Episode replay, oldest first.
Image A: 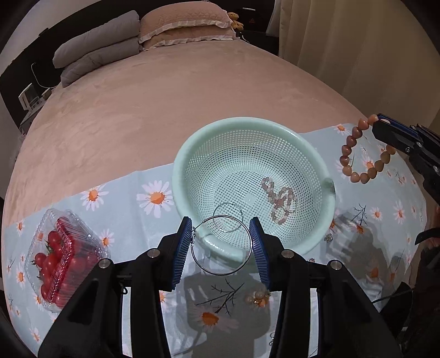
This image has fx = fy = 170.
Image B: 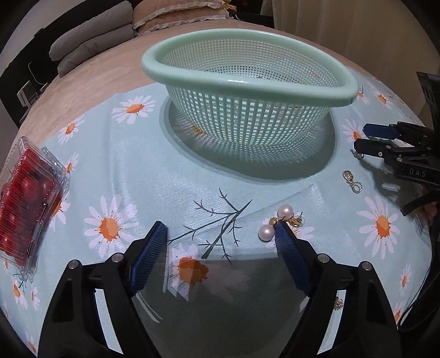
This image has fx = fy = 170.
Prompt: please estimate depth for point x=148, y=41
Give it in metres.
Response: 0.480 m.

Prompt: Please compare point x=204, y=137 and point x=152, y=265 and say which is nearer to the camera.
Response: Point x=152, y=265.

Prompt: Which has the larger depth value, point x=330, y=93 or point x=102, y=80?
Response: Point x=102, y=80.

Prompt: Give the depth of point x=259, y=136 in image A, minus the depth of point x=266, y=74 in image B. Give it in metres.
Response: 0.051 m.

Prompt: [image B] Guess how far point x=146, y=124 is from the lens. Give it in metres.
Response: 0.164 m.

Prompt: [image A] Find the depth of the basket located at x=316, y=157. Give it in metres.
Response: 0.216 m.

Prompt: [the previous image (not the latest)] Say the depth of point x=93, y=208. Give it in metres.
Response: 0.228 m.

